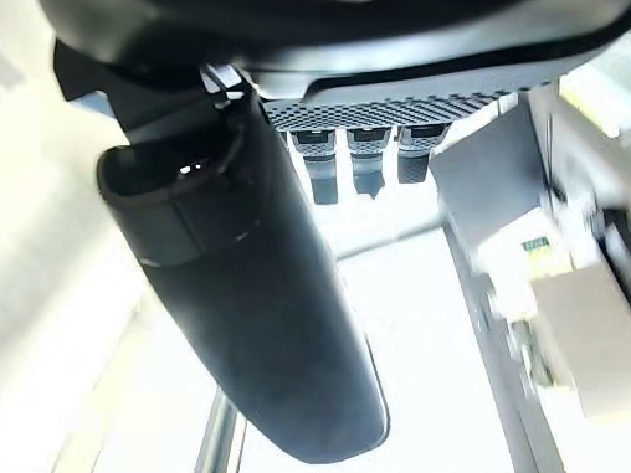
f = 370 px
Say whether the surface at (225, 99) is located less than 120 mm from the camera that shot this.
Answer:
yes
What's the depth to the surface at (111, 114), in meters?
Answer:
0.062 m
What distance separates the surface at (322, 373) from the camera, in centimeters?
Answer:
8.8 cm
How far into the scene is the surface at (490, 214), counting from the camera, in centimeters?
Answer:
89.9 cm
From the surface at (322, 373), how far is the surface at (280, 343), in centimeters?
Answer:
1.4 cm
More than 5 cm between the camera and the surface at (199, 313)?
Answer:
yes
